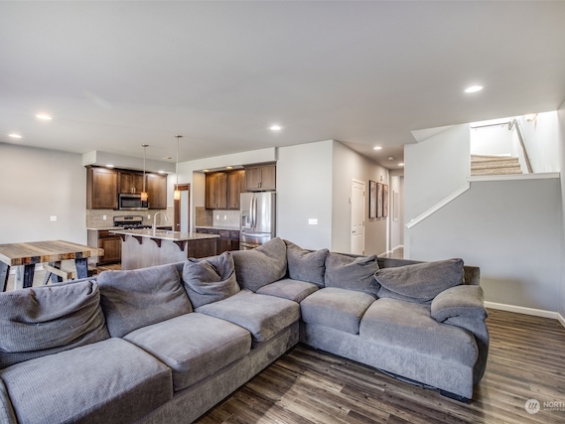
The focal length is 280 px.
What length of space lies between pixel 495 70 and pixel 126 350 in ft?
12.1

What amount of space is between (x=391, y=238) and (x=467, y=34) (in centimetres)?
736

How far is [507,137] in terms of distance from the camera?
604 cm

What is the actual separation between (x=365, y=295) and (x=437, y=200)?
10.3ft

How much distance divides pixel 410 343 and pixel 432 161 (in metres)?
3.99

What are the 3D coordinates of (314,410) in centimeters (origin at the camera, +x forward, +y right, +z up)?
(187, 21, -133)

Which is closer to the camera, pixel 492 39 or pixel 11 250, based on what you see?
pixel 492 39

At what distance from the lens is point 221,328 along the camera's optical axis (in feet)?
6.63

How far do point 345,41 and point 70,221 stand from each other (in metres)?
6.91

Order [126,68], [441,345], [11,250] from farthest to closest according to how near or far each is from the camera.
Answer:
[11,250] > [126,68] > [441,345]

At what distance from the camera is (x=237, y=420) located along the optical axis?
5.81ft

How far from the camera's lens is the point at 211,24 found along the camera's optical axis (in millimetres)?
1927

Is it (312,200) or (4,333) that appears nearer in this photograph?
(4,333)

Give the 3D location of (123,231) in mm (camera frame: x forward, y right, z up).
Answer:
(5190, -2969, -371)

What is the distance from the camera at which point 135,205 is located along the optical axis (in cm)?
711

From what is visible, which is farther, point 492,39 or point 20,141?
point 20,141

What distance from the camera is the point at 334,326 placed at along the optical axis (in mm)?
2467

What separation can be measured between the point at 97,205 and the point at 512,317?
314 inches

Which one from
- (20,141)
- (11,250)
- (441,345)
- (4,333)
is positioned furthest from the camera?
(20,141)

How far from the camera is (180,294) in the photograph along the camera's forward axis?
2.38 m

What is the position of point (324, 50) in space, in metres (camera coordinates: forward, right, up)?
(2.23, 0.33, 1.29)

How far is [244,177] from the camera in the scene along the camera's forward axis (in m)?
6.56

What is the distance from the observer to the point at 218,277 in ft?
8.93
